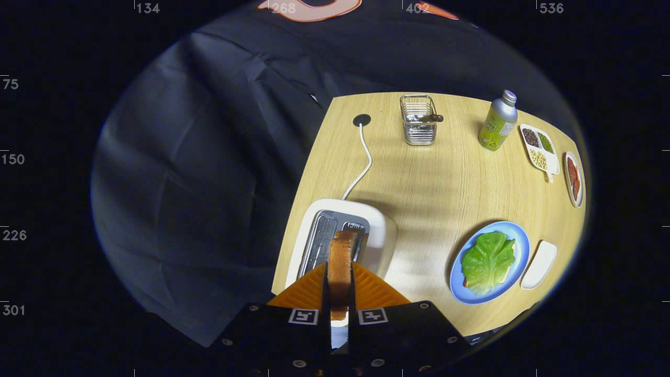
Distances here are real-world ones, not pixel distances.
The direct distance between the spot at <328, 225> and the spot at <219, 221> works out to 51.7 centimetres.
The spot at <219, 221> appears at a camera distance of 51.4 centimetres.
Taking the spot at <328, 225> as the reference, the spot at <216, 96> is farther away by 20.5 centimetres.
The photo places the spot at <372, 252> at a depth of 19.9 centimetres.
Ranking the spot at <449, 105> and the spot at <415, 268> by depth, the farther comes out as the spot at <449, 105>.
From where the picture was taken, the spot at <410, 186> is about 36.3 centimetres away.
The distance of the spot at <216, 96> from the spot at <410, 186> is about 80.6 centimetres.
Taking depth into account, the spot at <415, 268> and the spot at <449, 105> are 51.4 centimetres apart.
